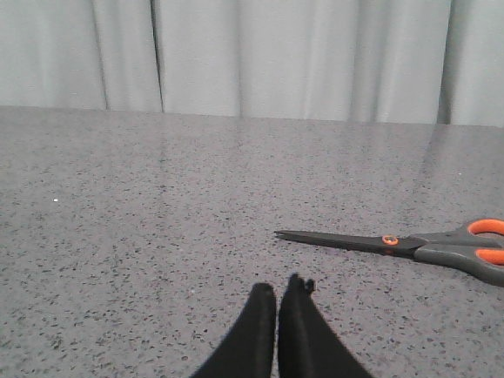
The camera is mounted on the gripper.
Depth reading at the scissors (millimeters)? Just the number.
300
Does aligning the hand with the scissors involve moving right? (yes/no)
Yes
